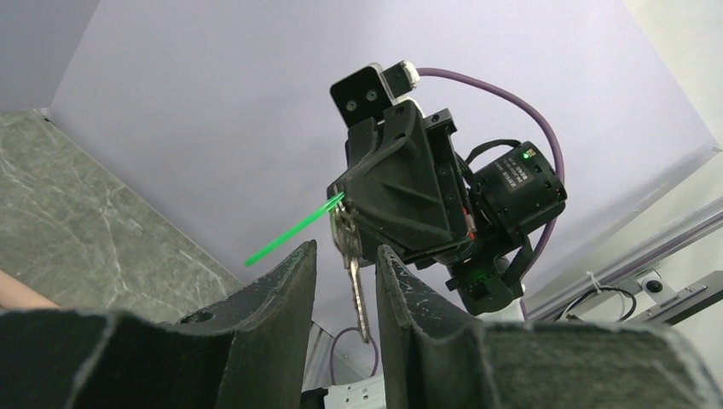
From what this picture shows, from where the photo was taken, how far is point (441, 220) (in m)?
0.208

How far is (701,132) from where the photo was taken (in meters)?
0.682

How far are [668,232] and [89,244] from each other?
3.340 feet

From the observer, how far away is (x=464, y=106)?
67.7cm

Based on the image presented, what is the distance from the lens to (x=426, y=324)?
0.072m

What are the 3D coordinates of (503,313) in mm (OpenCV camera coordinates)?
(144, 107, 370)

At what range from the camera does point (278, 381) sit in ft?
0.254

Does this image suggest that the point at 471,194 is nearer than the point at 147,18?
Yes

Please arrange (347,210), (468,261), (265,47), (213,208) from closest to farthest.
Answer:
(347,210) < (468,261) < (265,47) < (213,208)

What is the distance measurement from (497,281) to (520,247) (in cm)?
3.7

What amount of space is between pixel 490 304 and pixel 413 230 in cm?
18.6

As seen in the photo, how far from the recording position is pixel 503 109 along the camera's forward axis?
0.672 meters

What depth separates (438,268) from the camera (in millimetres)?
768

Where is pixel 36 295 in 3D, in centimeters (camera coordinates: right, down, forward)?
(-43.9, 12.0, 49.2)

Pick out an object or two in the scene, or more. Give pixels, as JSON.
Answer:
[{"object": "silver key", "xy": [353, 277]}]

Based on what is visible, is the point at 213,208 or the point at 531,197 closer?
the point at 531,197

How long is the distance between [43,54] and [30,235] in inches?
12.94

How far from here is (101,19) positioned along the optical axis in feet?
2.196
